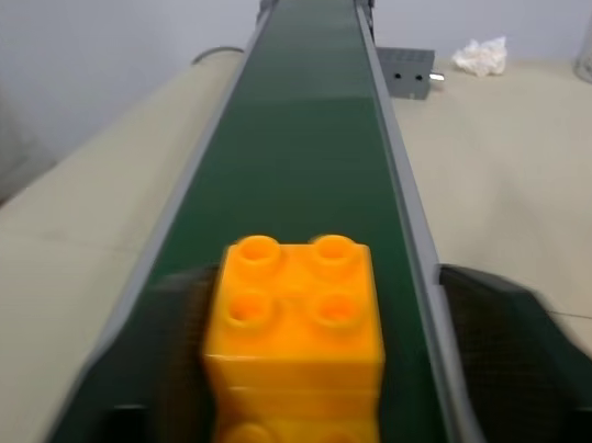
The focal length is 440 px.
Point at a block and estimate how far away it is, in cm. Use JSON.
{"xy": [296, 340], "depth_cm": 7.9}
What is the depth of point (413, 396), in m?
0.09
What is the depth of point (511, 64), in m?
0.49
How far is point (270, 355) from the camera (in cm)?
7.7
